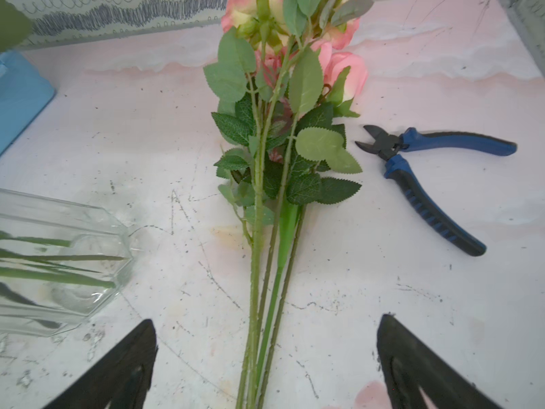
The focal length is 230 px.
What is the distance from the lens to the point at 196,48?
33.9 centimetres

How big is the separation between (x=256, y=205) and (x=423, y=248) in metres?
0.167

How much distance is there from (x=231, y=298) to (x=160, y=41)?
1.231ft

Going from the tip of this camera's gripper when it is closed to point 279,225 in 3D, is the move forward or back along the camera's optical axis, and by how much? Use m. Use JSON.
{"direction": "forward", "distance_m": 0.118}

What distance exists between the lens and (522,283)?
212 millimetres

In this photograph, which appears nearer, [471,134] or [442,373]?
[442,373]

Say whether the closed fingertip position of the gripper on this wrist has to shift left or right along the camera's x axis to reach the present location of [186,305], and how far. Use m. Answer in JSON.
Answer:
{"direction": "left", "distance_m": 0.081}

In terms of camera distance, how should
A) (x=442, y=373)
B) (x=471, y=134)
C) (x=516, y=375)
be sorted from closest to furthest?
(x=442, y=373)
(x=516, y=375)
(x=471, y=134)

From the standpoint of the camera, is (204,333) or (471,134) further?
(471,134)

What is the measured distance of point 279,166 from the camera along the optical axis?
0.742ft

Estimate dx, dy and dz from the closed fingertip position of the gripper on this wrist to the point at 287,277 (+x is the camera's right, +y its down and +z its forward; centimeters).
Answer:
(1.7, 1.7, 12.7)

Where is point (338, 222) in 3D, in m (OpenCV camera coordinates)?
(0.067, 0.017, 0.240)

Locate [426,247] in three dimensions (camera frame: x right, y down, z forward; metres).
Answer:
(0.147, 0.039, 0.227)

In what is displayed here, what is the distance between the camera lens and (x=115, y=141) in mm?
292

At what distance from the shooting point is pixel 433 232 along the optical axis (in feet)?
0.756

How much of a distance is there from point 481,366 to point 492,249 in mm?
95

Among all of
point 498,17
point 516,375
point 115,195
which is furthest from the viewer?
point 498,17

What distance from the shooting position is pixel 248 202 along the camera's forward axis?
0.711 ft

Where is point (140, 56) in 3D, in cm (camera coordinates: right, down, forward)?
(-20.6, -21.4, 34.2)

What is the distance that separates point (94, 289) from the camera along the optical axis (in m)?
0.213

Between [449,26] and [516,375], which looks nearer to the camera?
[516,375]

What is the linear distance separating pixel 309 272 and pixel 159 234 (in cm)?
16.5

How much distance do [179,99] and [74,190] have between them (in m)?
0.170

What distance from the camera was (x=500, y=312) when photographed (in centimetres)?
20.6

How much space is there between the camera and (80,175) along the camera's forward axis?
0.278m

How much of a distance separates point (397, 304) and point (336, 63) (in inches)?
9.09

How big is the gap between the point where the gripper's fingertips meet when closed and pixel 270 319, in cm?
12.5
